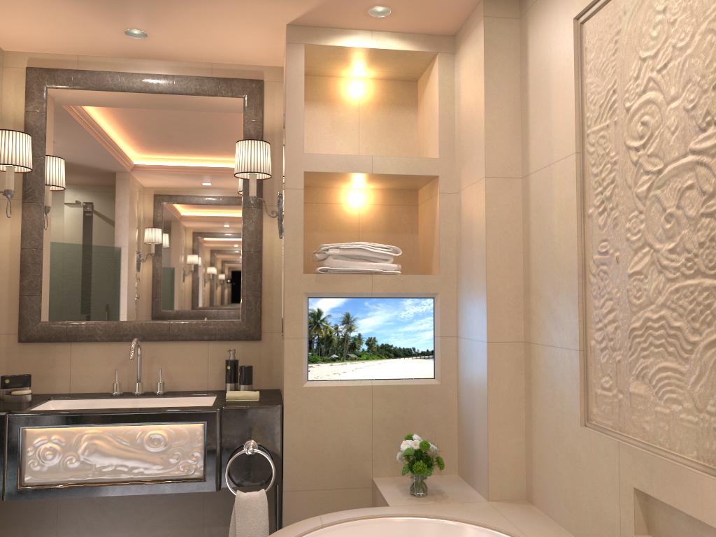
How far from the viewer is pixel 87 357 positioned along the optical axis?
297 cm

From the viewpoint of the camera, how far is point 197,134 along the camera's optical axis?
309 cm

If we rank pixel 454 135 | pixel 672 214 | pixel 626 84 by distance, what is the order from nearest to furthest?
pixel 672 214
pixel 626 84
pixel 454 135

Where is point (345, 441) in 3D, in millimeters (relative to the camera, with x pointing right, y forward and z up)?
(-52, 2648, -739)

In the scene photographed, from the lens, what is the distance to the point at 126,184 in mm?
3022

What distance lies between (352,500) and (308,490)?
0.19 meters

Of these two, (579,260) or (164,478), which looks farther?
(164,478)

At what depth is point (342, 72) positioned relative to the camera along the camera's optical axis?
305 centimetres

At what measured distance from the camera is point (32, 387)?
9.61 feet

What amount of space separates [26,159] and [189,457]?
1471mm

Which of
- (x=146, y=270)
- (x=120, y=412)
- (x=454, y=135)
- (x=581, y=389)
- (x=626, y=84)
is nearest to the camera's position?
(x=626, y=84)

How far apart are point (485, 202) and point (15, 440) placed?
6.71 feet

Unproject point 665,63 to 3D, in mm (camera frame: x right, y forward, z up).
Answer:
(796, 1606, 532)

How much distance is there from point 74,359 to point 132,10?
5.28ft

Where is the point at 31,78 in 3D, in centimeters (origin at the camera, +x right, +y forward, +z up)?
(-156, 296, 91)

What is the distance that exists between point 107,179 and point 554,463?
7.74ft

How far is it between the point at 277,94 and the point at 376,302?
124 centimetres

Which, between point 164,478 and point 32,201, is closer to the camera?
point 164,478

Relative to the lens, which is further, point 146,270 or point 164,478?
point 146,270

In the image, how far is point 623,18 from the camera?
180 centimetres

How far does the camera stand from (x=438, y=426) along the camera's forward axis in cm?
271

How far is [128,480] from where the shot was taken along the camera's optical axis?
247 centimetres

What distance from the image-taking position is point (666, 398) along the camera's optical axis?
1.59 meters
